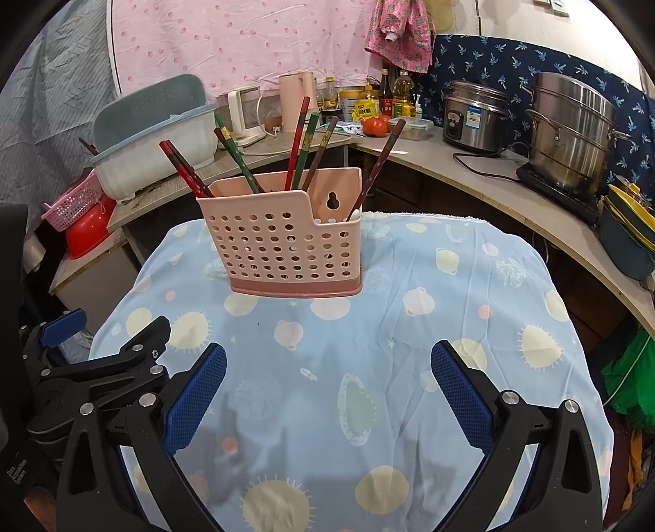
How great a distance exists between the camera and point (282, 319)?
306mm

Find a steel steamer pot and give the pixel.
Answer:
(573, 131)

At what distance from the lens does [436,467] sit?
16.5 centimetres

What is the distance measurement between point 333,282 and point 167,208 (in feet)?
2.012

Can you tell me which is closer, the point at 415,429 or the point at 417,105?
the point at 415,429

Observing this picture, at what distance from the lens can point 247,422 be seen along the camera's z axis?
0.699 ft

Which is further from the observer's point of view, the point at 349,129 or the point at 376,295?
the point at 349,129

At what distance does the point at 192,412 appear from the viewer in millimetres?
69

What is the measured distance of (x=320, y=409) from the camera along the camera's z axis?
0.223m

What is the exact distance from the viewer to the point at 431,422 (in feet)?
0.651

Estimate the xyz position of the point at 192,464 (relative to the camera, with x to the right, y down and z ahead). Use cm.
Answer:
(-13.8, 19.0, 17.4)

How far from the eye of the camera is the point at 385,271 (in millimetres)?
352

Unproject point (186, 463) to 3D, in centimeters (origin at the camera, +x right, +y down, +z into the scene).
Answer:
(-14.5, 19.0, 17.4)

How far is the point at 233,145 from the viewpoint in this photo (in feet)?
0.845

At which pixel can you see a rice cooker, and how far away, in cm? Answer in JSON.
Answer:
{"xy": [475, 119], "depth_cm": 63.1}

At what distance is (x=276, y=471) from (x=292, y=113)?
39.97 inches

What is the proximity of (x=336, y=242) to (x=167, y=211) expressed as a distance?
2.052 feet

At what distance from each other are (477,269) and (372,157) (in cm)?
72.6

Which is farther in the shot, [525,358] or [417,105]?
[417,105]
